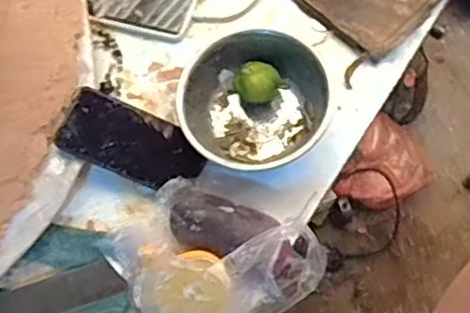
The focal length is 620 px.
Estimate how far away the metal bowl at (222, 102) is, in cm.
69.7
